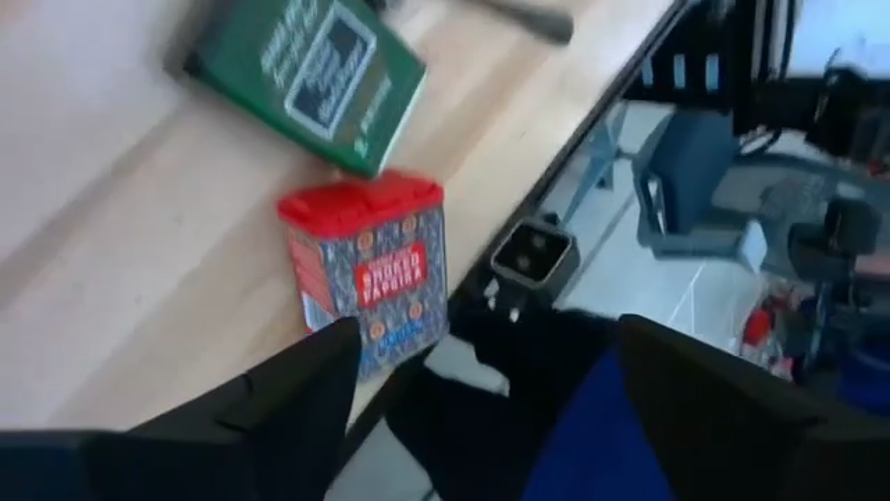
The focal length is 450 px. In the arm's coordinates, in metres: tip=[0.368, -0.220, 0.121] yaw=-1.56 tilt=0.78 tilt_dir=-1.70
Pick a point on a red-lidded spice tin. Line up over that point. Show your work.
Red-lidded spice tin: pixel (370, 267)
Going straight down, the gripper lands at: (292, 223)
Gap right in the picture: about 0.024 m
Gap up in the picture: about -0.021 m
Picture right, in the arm's axes = (cos(yaw), sin(yaw)) = (cos(-1.56), sin(-1.56)) = (0.011, -1.000)
Picture up, in the arm's axes = (-sin(yaw), cos(yaw)) = (1.000, 0.011)
Move = gap right * picture right + gap up * picture up = 0.024 * (0.011, -1.000) + (-0.021) * (1.000, 0.011) = (-0.021, -0.024) m
Target = tip + move = (0.368, -0.220) + (-0.021, -0.024) = (0.347, -0.244) m
Distance to move = sqrt((-0.021)^2 + (-0.024)^2) = 0.032 m
Lined up to begin with (within 0.02 m)? 0.032 >= 0.02, so no
